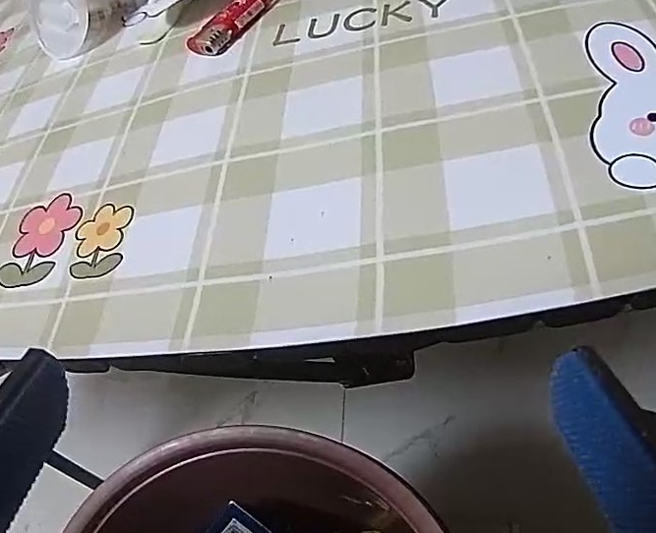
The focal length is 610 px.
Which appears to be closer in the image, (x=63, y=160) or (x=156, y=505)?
(x=63, y=160)

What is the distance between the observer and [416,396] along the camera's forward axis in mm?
683

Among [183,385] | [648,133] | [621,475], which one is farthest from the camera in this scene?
[183,385]

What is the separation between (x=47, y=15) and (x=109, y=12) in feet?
0.158

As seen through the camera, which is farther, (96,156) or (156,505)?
(156,505)

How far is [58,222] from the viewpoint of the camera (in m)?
0.266

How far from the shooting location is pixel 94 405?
0.817 meters

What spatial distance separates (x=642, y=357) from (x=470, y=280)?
1.751 ft

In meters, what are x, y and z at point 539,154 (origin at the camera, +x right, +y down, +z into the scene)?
(0.074, -0.037, 0.200)

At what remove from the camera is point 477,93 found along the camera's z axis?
0.226 metres

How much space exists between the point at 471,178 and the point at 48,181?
214 millimetres

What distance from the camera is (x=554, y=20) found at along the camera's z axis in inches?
9.36

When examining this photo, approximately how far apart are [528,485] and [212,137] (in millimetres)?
500

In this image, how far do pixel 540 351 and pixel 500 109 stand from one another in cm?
50.4

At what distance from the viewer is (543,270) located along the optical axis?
17.4 cm

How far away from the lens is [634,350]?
24.17 inches

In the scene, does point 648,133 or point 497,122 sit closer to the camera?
point 648,133

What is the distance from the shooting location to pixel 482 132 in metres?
0.214

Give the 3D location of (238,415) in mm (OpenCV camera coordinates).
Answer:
(-111, 189, 744)

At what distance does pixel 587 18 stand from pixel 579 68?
36 mm

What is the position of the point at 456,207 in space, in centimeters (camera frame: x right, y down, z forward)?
(4.3, -1.9, 19.8)

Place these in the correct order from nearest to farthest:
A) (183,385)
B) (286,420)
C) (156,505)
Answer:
(156,505) < (286,420) < (183,385)

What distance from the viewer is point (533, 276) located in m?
0.174
